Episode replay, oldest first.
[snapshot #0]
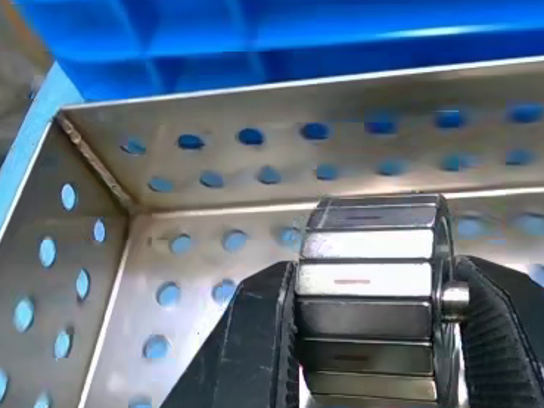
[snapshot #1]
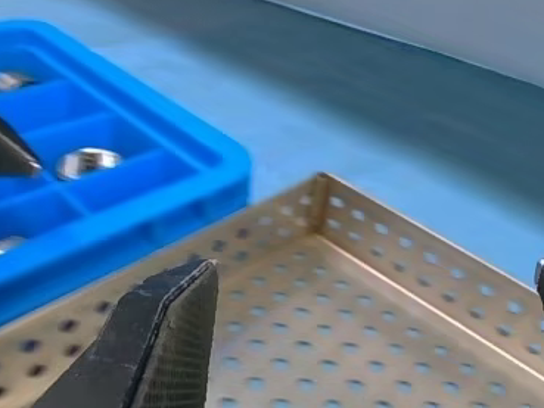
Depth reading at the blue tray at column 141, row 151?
31.8 cm
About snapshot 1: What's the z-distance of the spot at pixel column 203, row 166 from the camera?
28.7 cm
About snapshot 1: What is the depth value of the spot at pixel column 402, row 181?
37.0 cm
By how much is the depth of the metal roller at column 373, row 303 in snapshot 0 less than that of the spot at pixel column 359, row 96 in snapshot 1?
38.9 cm
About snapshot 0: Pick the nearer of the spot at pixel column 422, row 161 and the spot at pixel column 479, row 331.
the spot at pixel column 479, row 331
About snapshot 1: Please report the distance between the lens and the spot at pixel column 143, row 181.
30.2 cm
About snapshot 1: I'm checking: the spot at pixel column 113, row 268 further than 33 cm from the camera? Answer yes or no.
no
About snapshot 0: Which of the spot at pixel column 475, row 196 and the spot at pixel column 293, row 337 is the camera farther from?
the spot at pixel column 475, row 196
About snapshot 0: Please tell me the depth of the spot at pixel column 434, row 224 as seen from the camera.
9.2 cm
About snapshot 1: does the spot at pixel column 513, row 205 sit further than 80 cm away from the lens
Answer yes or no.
no
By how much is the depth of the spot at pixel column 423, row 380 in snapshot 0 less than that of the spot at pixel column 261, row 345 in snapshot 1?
17.0 cm
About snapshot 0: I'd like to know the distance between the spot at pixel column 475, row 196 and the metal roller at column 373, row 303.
6.6 cm
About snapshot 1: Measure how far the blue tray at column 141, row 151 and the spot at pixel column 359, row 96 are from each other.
22.1 cm
